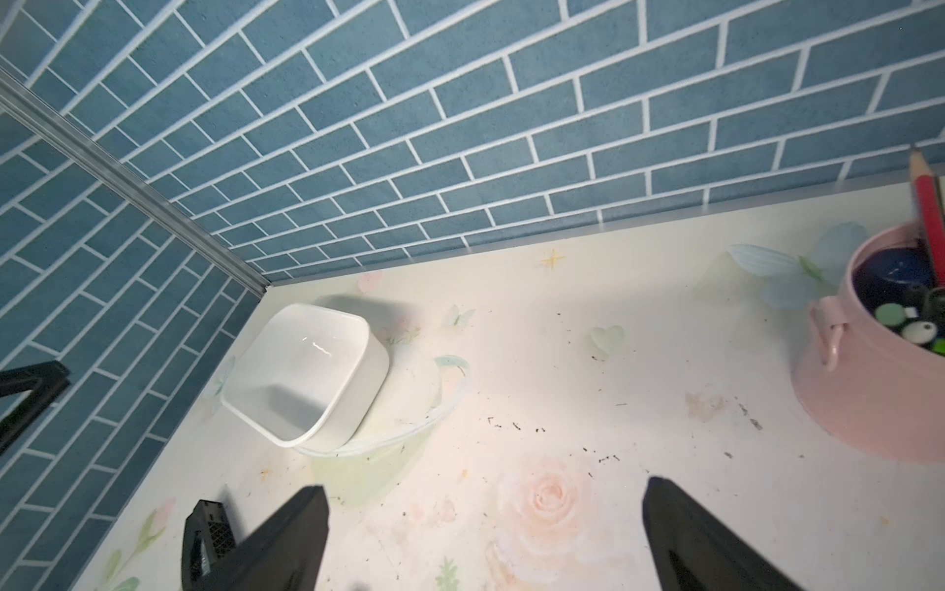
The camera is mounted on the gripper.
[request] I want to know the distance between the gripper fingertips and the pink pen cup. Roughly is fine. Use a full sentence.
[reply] From the end effector fingertips to the pink pen cup it is 0.26 m.
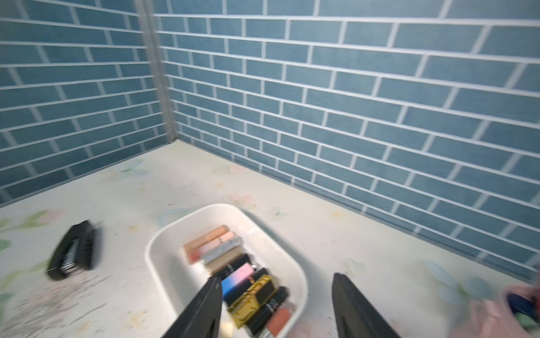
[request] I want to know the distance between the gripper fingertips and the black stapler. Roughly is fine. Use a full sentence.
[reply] From the end effector fingertips to the black stapler it is 0.41 m.
